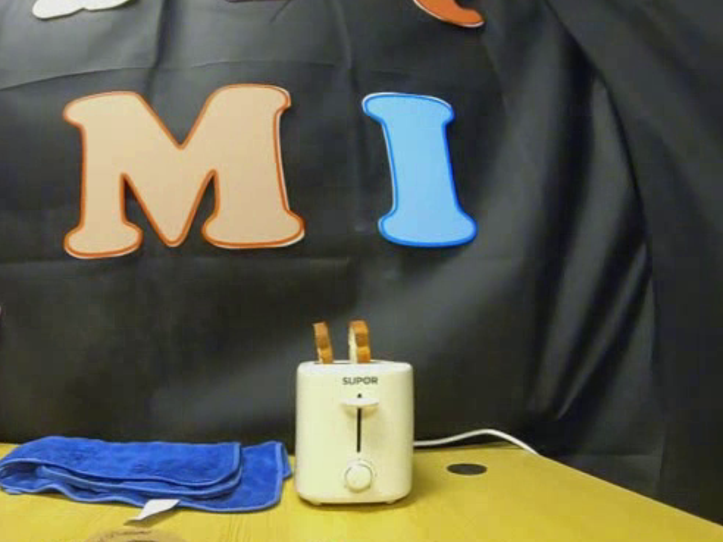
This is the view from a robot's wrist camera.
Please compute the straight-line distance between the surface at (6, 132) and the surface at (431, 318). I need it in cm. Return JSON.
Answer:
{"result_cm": 66.1}
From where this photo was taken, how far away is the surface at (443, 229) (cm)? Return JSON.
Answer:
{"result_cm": 60.3}
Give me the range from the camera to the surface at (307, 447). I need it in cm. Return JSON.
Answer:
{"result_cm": 37.2}
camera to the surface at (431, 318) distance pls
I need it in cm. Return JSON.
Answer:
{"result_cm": 58.8}
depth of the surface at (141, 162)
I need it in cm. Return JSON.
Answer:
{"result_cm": 53.4}
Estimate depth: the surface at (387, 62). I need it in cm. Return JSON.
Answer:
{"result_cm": 63.7}
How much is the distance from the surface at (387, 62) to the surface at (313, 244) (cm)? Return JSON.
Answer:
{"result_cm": 33.9}
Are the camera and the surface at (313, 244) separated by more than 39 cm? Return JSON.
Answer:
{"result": true}
